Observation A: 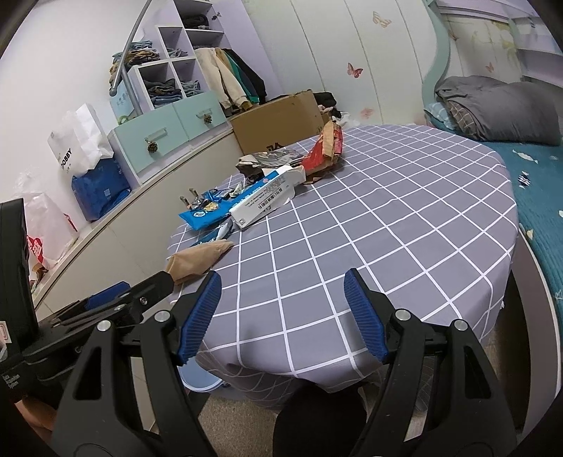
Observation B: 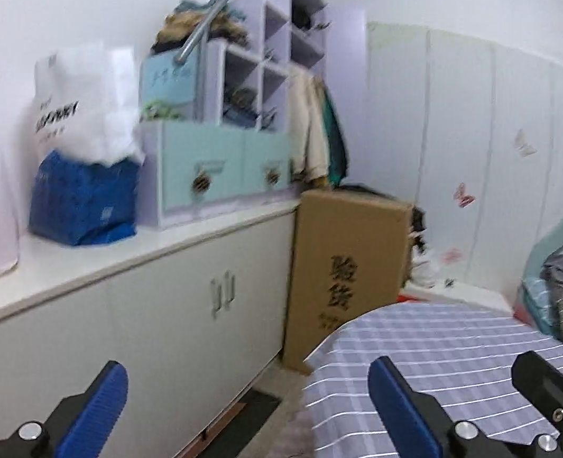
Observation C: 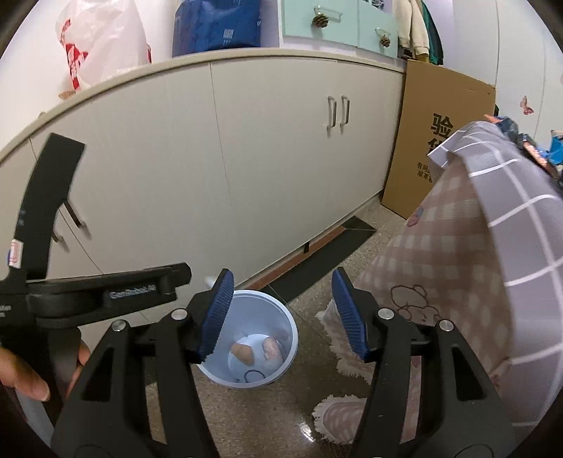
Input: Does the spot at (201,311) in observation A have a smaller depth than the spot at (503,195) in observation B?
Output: yes
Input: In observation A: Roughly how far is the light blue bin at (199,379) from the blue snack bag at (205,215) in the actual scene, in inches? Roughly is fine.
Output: 29 in
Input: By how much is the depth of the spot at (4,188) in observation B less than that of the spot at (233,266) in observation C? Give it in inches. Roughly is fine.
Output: 8 in
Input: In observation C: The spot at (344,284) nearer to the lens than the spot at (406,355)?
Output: no
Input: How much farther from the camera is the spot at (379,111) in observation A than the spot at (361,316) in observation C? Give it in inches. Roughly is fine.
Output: 54 in
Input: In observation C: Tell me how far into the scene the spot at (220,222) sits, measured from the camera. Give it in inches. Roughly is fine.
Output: 22 in
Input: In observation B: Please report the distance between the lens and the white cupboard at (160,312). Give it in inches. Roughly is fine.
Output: 28 in
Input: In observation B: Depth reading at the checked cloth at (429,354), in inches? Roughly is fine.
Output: 18 in
